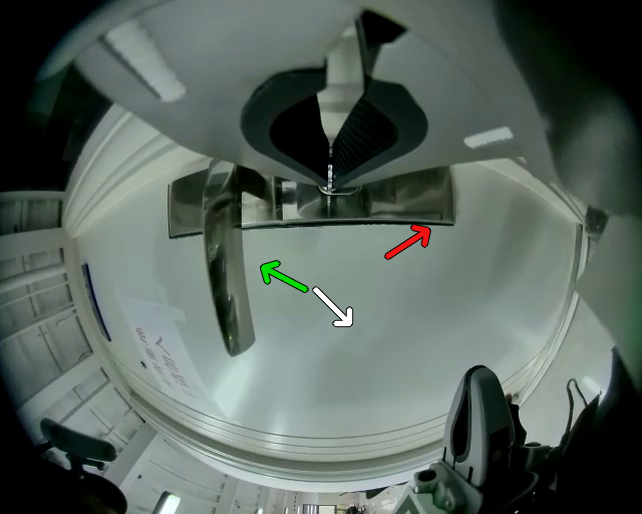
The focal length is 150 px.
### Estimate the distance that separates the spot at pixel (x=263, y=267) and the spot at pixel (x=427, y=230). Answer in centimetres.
18.0 cm.

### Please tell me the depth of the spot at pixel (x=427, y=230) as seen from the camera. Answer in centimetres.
14.2 cm.

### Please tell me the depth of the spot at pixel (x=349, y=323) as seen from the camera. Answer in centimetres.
16.2 cm.

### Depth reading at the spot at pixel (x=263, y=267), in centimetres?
15.4 cm.

